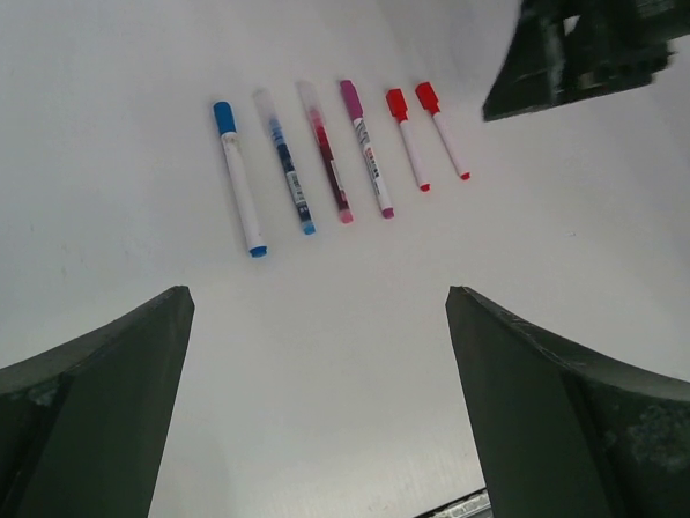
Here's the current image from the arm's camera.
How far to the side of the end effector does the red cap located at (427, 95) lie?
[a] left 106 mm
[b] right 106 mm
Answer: b
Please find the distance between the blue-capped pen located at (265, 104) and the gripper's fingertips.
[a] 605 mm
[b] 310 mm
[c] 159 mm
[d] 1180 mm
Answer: b
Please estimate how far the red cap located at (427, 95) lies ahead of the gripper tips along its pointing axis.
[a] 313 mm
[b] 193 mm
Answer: a
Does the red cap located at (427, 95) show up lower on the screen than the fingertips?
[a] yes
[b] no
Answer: b
